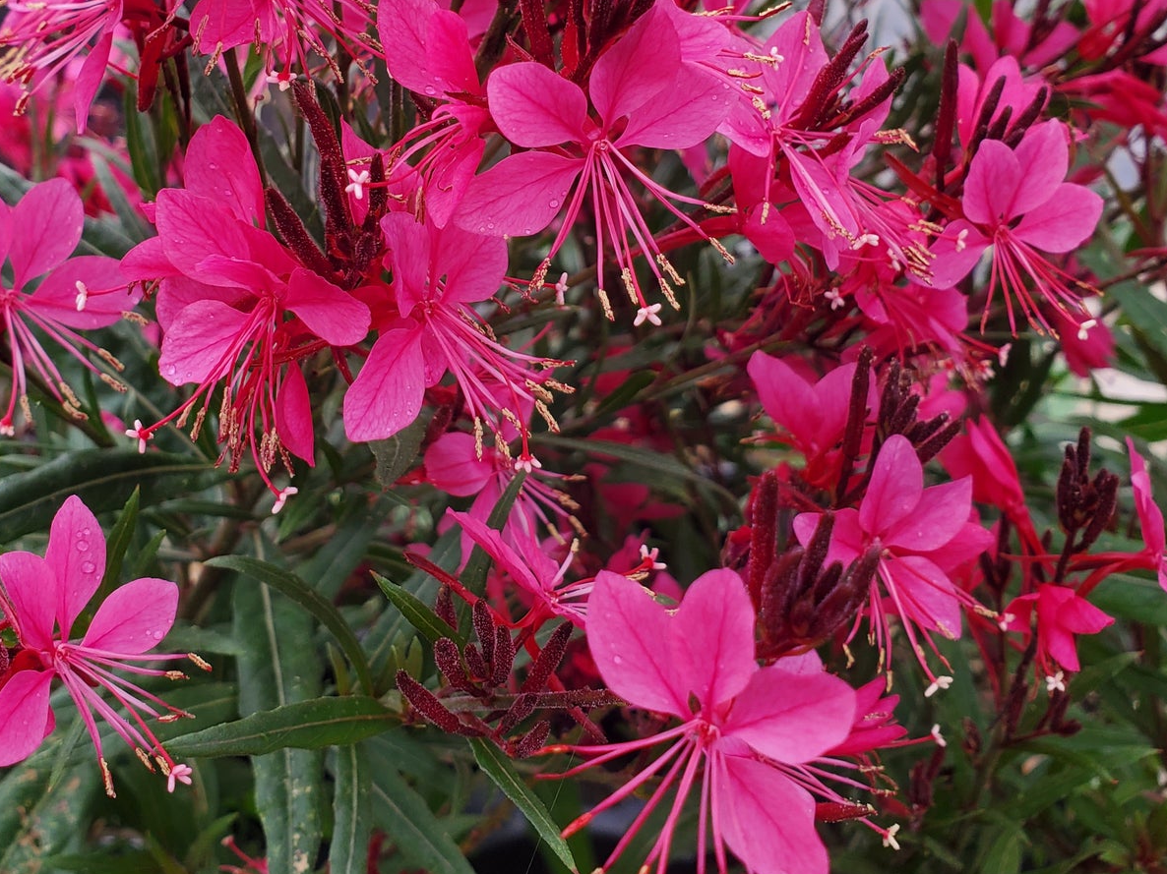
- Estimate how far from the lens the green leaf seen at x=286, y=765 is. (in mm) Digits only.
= 311
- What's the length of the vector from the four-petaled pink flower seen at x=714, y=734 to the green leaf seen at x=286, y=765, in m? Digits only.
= 0.094
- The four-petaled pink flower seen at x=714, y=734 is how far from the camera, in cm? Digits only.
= 24.3
